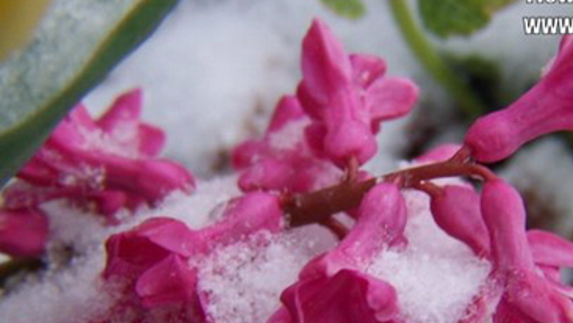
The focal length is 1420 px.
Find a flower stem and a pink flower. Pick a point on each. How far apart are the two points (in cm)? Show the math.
Flower stem: at (357, 190), depth ≈ 19.6 cm
Pink flower: at (100, 163), depth ≈ 21.6 cm
Offset in the image plane ≈ 3.9 cm
Depth offset = 21.6 − 19.6 = 2.0 cm
Total distance = √(offset in the image plane² + depth offset²) = √(3.9² + 2.0²) = 4.4 cm
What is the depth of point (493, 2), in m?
0.272
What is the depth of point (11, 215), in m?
0.218
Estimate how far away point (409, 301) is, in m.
0.188
